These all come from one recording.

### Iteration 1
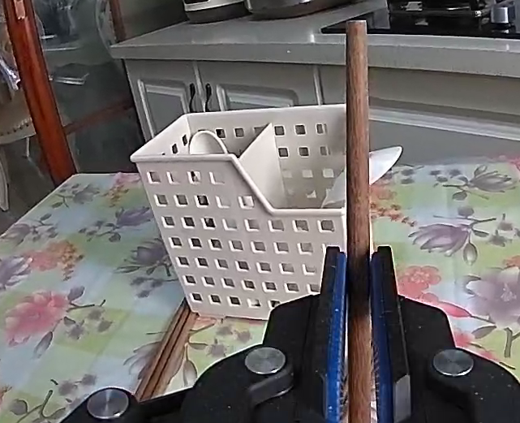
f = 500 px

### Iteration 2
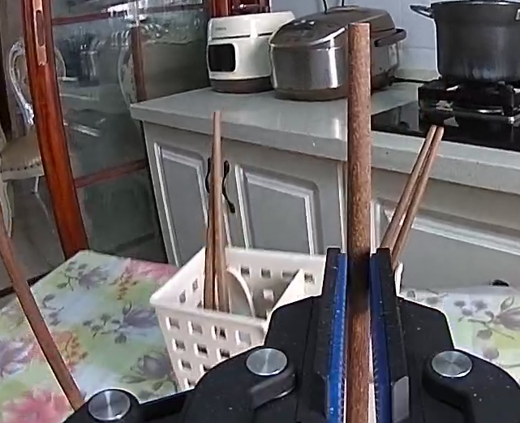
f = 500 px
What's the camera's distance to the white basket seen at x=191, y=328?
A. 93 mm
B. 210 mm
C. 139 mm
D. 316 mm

D

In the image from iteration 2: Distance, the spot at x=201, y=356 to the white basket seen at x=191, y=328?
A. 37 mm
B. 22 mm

B

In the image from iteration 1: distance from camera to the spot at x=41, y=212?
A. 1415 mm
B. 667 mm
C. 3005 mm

B

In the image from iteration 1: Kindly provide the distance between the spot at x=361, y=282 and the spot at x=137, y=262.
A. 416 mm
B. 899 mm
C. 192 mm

A

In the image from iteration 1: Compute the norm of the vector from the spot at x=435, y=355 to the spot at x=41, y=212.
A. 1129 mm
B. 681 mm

B

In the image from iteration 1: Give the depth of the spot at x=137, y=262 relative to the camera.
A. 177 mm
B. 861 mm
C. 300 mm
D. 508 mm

D

